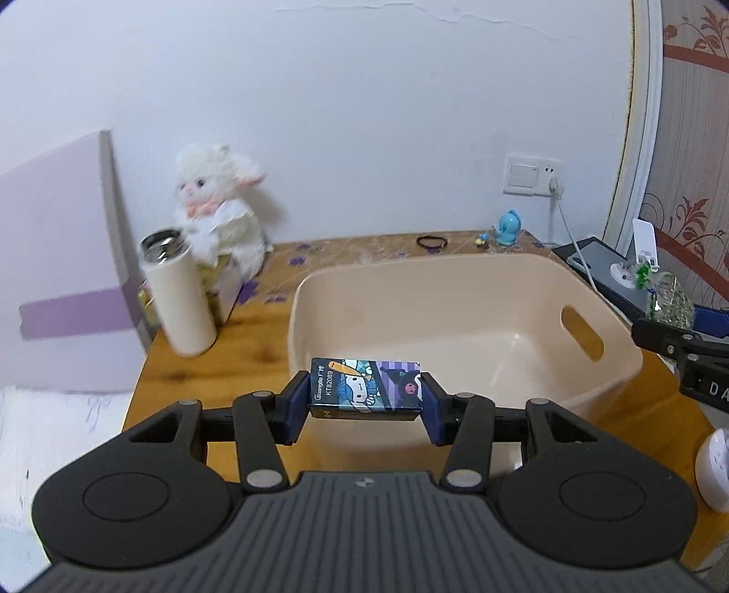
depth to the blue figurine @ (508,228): 62.4 cm.
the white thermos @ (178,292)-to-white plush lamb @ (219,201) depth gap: 13.1 cm.
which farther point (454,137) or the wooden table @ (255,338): Point (454,137).
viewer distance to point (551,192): 68.2 cm.
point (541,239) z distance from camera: 76.1 cm.
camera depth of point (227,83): 44.7 cm.
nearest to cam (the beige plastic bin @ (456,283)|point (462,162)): The beige plastic bin @ (456,283).
